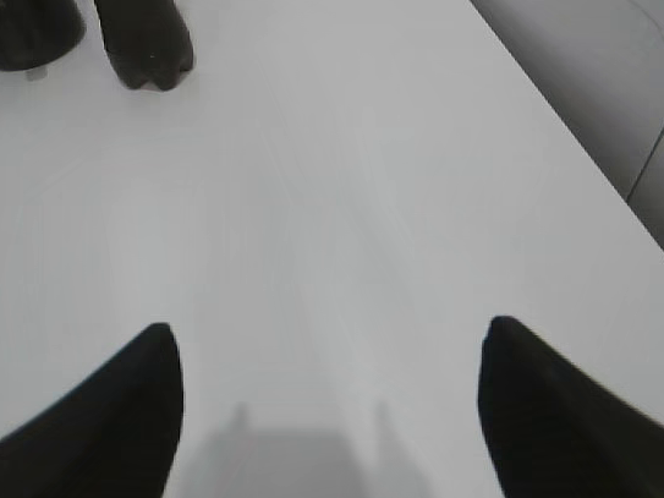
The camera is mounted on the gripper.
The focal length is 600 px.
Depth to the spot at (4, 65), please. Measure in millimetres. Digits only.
384
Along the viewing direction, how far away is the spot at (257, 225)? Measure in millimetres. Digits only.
322
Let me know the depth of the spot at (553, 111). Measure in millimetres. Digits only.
364
